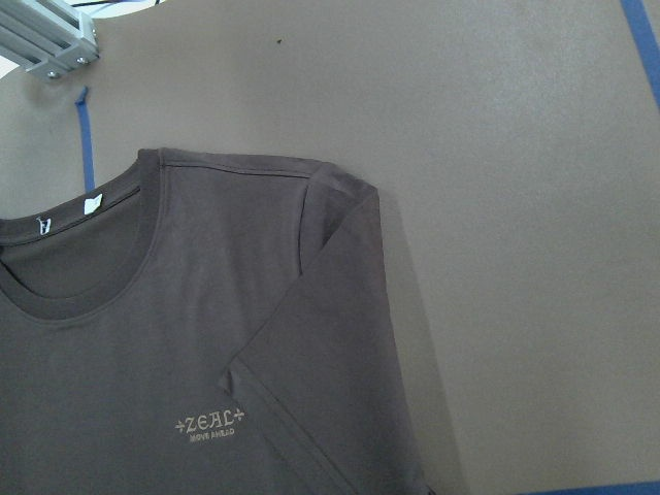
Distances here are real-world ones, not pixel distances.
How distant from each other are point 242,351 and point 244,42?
0.746 ft

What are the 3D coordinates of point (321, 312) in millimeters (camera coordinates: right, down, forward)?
(-6, 43, 306)

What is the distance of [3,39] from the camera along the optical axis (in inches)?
14.17

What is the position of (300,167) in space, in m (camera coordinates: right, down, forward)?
(-0.021, -0.054, 0.329)

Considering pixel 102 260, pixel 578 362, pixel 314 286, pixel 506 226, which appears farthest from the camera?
pixel 102 260

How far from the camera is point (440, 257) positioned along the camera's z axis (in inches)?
11.40

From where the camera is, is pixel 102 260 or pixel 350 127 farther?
pixel 102 260

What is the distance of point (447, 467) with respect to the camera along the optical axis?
0.271m

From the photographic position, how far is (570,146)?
0.898ft

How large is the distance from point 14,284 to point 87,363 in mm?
106

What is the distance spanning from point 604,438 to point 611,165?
5.80 inches

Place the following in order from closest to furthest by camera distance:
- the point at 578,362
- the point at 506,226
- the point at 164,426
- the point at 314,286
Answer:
the point at 578,362 → the point at 506,226 → the point at 314,286 → the point at 164,426

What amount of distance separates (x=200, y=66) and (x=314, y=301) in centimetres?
20.7

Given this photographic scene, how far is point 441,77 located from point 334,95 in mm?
73

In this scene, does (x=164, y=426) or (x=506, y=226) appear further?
(x=164, y=426)

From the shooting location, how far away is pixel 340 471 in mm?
289

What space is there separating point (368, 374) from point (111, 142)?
278mm

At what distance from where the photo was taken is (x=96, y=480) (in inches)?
13.70

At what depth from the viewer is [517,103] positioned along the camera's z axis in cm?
28.7

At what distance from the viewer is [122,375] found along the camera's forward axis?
353 millimetres

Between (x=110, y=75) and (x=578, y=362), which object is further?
(x=110, y=75)

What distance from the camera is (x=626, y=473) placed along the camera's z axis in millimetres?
242

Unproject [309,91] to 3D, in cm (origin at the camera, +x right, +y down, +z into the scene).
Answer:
(-1.5, -10.9, 33.6)
